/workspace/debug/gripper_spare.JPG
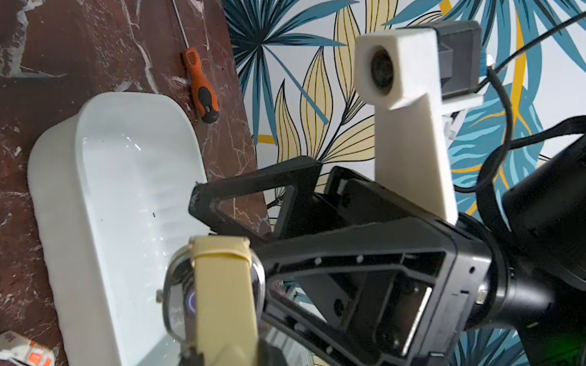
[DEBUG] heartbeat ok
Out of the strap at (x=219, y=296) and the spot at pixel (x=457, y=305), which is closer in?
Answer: the strap at (x=219, y=296)
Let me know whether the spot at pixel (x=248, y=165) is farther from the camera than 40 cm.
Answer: yes
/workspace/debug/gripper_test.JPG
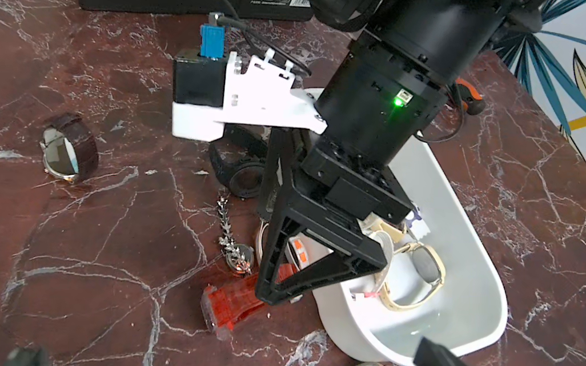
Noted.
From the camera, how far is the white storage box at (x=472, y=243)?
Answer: 40.0 cm
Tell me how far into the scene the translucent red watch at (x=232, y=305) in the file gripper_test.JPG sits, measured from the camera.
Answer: 28.6 cm
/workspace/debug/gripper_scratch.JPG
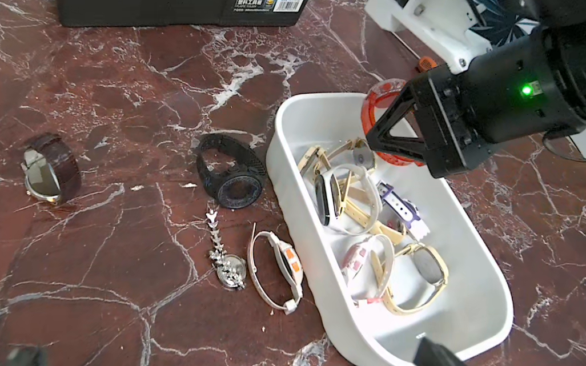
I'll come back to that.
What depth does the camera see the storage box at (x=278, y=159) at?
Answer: 37.1 cm
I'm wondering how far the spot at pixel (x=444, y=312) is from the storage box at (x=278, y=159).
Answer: 20.8 cm
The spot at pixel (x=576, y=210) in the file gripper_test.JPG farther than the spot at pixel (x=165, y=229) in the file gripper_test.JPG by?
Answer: 29.0 cm
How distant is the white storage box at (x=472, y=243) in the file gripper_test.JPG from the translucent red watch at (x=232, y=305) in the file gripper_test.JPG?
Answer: 24.1 cm
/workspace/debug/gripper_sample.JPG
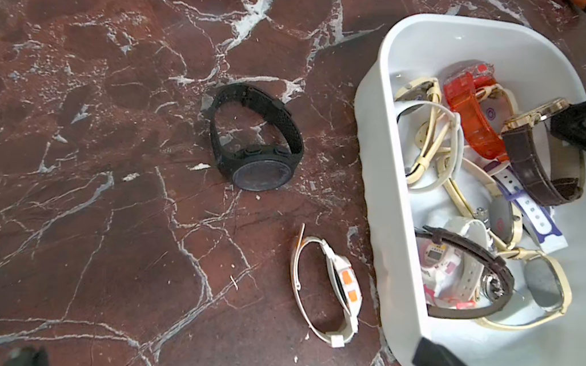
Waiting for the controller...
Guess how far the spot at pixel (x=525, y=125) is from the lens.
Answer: 30.6 cm
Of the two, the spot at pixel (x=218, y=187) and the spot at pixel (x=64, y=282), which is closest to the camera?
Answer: the spot at pixel (x=64, y=282)
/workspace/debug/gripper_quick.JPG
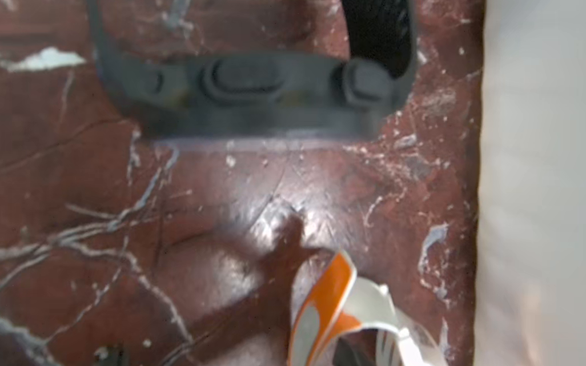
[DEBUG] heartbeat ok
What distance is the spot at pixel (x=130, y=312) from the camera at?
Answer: 9.4 cm
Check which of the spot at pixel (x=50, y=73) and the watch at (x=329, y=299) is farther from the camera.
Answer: the watch at (x=329, y=299)
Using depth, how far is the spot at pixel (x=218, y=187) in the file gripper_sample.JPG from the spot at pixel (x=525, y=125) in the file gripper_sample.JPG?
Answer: 22.6 cm
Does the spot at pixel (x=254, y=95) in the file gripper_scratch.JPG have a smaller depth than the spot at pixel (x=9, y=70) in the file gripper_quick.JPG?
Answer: no
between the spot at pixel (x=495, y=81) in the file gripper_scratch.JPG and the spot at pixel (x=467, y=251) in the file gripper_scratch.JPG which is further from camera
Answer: the spot at pixel (x=467, y=251) in the file gripper_scratch.JPG
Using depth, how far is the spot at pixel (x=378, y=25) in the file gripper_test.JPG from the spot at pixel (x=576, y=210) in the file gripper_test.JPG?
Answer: 54.4 cm
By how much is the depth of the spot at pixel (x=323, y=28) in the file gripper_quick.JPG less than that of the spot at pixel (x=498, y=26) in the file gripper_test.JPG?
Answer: 10.6 cm
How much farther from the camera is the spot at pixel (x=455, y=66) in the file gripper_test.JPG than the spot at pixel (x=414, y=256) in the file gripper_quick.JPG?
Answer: 7.5 cm
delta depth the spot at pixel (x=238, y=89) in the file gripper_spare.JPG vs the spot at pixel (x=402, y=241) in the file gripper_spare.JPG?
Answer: 54.5 cm
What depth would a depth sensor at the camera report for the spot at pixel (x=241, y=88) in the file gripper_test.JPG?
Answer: 21.4 cm
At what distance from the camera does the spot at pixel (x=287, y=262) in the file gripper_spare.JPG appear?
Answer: 14.3 cm
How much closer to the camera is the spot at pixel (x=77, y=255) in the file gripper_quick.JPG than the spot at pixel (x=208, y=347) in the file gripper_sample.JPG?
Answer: 16.5 cm
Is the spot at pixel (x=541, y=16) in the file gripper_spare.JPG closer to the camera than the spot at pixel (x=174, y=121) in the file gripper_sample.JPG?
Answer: no
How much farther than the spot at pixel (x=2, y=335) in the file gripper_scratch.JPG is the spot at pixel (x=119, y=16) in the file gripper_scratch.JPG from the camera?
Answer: 16.5 cm
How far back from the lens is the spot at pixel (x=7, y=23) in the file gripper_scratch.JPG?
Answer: 36.2 cm
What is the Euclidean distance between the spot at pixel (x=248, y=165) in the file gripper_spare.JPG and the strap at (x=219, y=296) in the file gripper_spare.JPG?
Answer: 59.7 cm
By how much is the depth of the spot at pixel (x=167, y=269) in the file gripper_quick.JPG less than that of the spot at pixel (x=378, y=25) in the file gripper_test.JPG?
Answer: 11.6 cm
